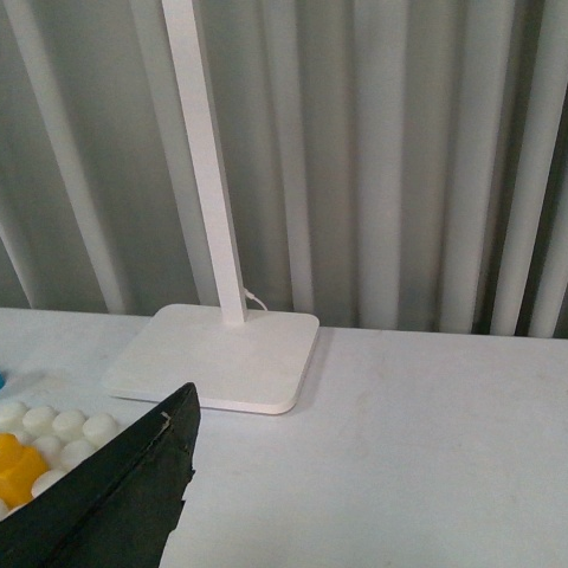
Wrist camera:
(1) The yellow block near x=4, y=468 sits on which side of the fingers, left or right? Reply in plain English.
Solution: From what I can see, left.
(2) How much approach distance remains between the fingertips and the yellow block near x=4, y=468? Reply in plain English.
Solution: 0.153 m from the fingertips.
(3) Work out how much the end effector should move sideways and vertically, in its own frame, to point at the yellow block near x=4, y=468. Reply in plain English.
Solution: Go 0.257 m left and 0.213 m down.
